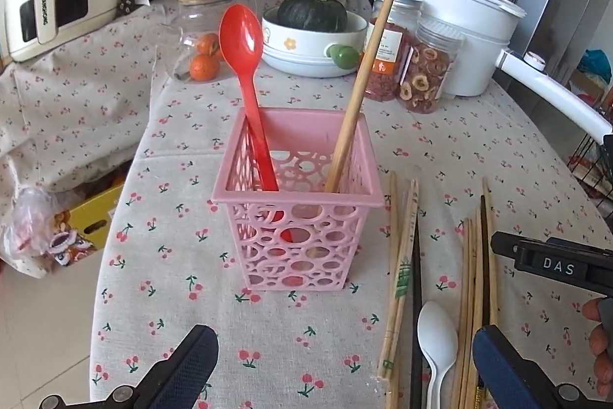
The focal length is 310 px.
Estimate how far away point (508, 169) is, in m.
0.34
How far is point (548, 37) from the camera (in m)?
0.51
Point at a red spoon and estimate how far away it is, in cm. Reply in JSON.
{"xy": [238, 31], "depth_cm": 14.1}
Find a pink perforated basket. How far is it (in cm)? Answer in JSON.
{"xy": [297, 235], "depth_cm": 16.1}
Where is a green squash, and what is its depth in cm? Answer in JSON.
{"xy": [305, 11], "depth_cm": 31.2}
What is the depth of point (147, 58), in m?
0.38
